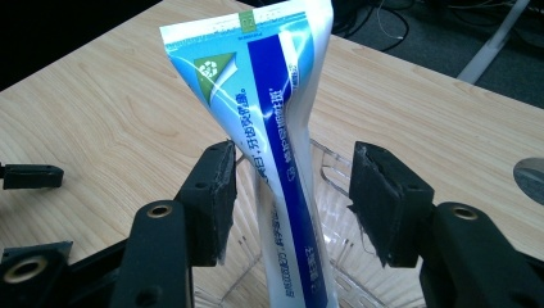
From where the picture was taken, the blue-and-white toothpaste tube at <282, 159> is about eighty-three millimetres away.
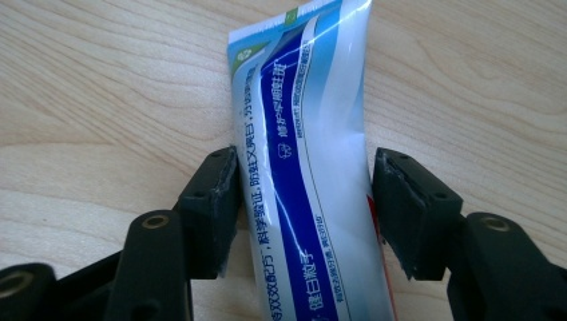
From where the picture was taken, the spot at pixel <332, 32> is about ninety-one millimetres away.
